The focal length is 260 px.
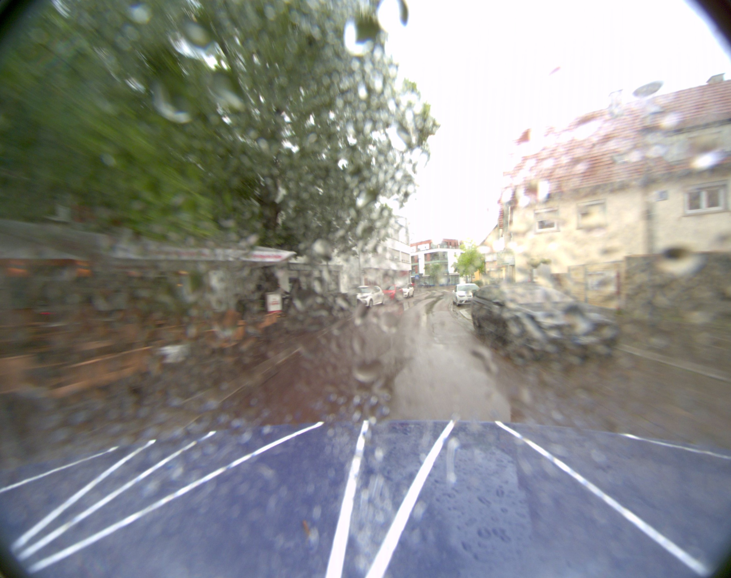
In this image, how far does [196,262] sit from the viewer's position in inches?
225

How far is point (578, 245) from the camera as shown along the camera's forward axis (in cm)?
1326

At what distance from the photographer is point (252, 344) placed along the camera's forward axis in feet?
25.1

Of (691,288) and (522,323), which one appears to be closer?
(522,323)

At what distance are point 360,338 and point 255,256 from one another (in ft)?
12.7

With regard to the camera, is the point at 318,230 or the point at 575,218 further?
the point at 575,218

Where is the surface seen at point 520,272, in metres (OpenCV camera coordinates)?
(8.75, -1.11, 14.66)

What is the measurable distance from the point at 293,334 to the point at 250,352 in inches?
87.3

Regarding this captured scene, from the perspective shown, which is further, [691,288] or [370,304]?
[370,304]

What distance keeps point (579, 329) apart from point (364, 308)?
14044 millimetres

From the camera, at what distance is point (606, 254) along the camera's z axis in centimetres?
1275

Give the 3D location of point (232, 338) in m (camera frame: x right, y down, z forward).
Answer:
(-3.06, 1.06, 5.86)

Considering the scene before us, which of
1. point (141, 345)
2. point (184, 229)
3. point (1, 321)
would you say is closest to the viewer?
point (184, 229)

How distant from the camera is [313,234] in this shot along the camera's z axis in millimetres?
12520

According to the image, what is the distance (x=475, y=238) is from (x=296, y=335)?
79.3 ft

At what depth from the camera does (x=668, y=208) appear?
11.6m

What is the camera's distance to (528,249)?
566 inches

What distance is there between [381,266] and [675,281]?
21106 mm

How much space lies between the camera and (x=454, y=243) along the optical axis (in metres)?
71.6

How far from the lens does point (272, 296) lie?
8881 millimetres

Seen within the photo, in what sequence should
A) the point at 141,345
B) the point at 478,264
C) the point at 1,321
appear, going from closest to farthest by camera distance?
the point at 141,345 → the point at 1,321 → the point at 478,264

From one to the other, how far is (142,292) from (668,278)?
18.5 m

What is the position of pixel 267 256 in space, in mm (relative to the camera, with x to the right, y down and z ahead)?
(-2803, -1004, 7231)
